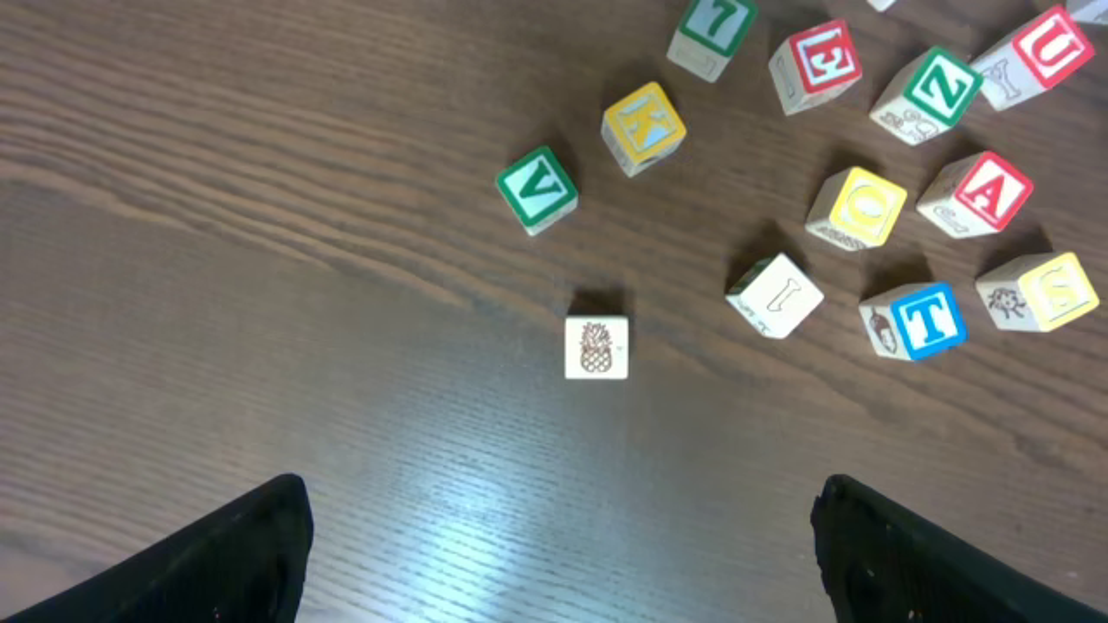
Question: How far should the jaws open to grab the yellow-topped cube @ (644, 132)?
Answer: 0.035m.

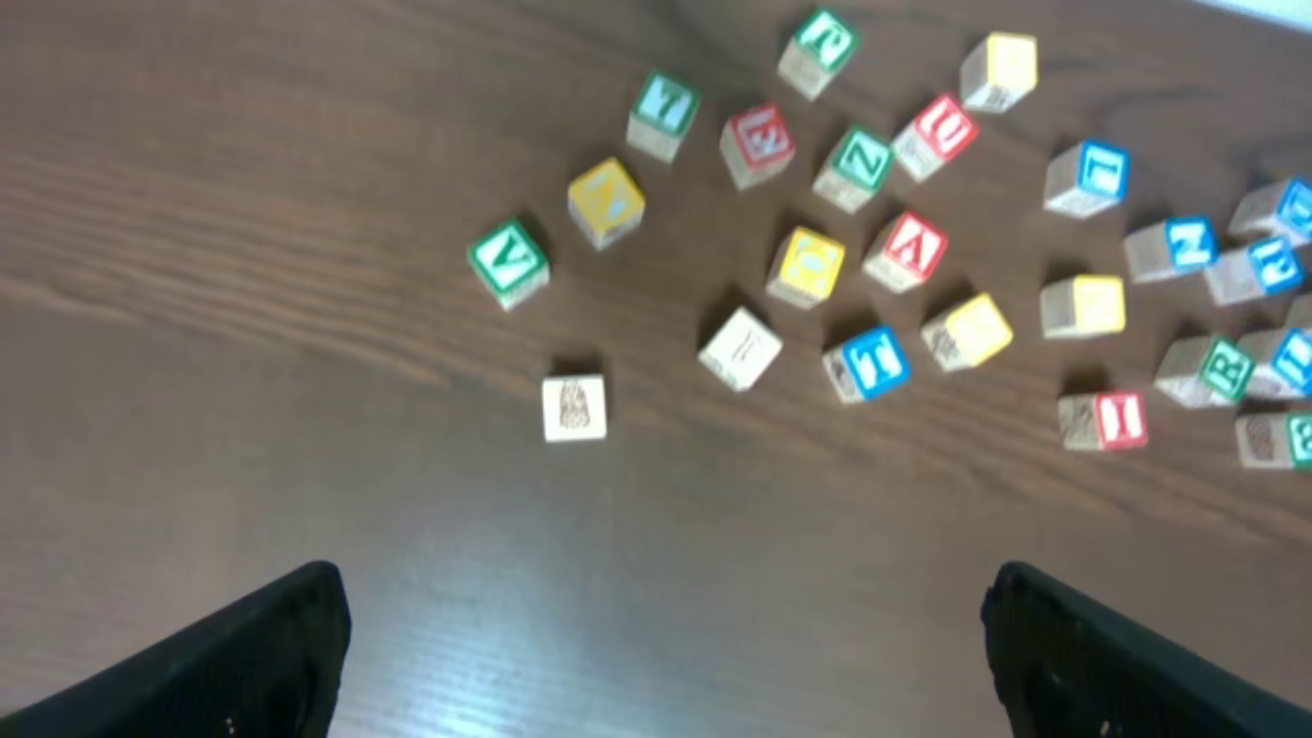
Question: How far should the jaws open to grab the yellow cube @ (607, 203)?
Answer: 0.036m.

